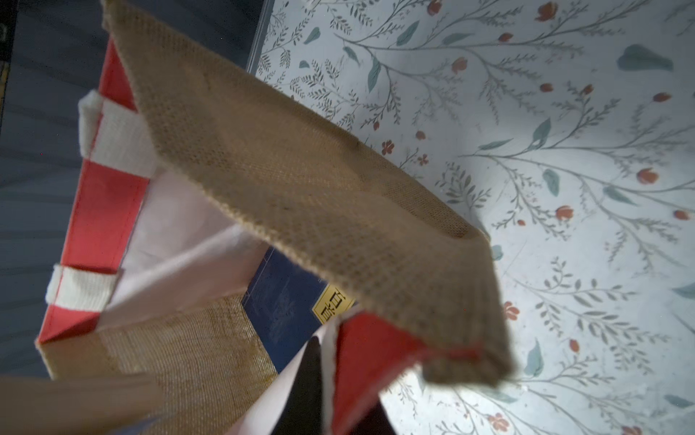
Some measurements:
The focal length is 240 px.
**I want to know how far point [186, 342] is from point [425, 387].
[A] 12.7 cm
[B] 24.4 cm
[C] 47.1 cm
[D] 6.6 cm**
B

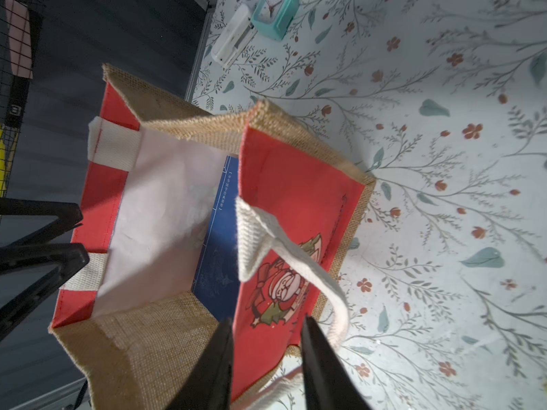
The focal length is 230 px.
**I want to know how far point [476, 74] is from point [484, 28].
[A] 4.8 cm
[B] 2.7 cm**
A

